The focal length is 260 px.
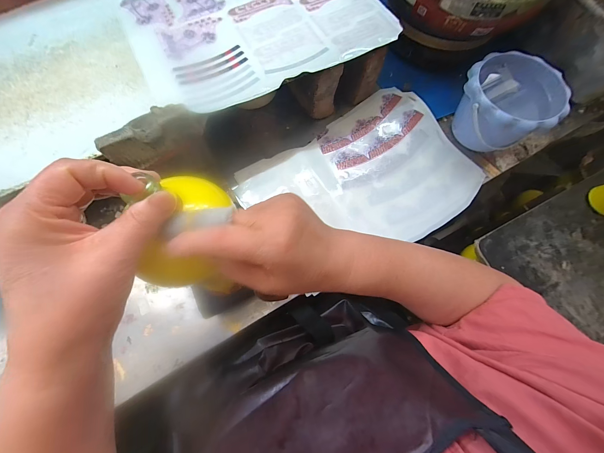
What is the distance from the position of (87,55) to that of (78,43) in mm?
38

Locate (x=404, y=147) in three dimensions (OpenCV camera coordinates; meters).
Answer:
(0.202, -0.154, 0.513)

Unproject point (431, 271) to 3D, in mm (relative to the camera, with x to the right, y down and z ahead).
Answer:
(131, 45, 266)

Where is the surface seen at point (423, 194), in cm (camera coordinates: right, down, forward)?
(23.1, -6.2, 49.9)

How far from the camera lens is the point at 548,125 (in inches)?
15.78

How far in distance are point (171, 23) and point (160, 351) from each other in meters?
0.530

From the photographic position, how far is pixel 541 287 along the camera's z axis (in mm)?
537

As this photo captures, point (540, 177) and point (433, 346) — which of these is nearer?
point (433, 346)

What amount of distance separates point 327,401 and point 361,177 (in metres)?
0.373

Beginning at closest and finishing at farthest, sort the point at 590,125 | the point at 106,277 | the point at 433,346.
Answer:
the point at 106,277, the point at 433,346, the point at 590,125

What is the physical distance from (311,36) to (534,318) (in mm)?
473

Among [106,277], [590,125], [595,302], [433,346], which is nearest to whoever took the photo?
[106,277]

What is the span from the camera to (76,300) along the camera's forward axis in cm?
15.0

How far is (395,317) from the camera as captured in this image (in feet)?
1.571

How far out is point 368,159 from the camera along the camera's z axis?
50.8 centimetres

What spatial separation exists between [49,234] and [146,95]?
1.064 feet

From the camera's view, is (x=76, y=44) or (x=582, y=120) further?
(x=582, y=120)

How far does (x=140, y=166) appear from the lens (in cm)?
37.8

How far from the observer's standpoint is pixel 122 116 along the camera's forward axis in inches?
14.98

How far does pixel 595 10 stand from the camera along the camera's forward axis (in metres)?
0.454

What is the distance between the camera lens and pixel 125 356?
394mm

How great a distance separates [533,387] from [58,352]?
0.979 ft

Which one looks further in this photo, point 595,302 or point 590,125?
point 590,125
